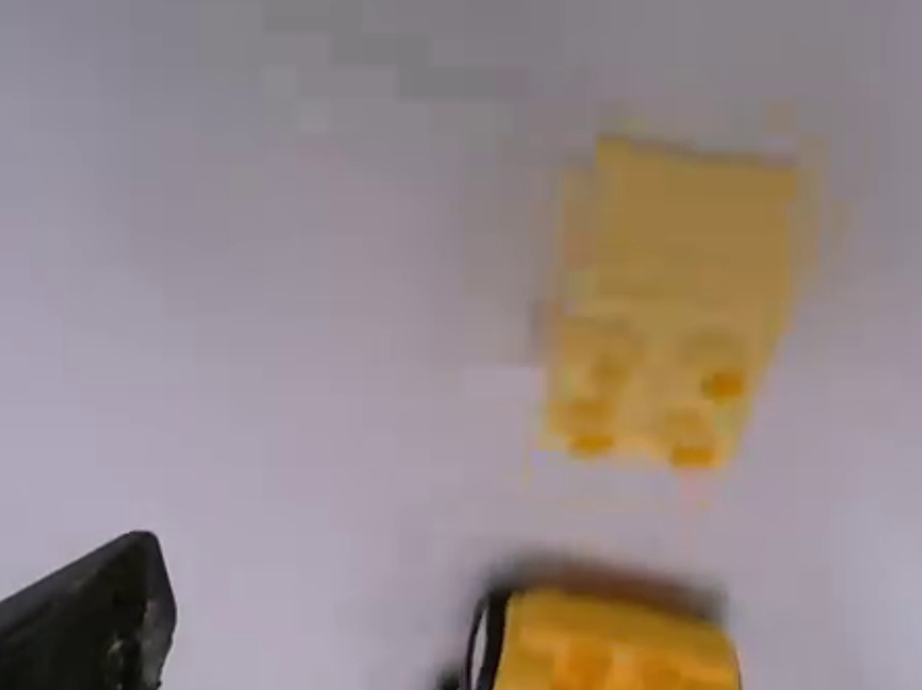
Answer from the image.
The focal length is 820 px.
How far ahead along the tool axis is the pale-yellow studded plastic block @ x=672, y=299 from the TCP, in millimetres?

35 mm

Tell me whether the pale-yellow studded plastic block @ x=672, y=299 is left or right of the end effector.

Right

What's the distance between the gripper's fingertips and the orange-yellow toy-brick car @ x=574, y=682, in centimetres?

9.7 cm

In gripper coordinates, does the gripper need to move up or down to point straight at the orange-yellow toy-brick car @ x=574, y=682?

Down

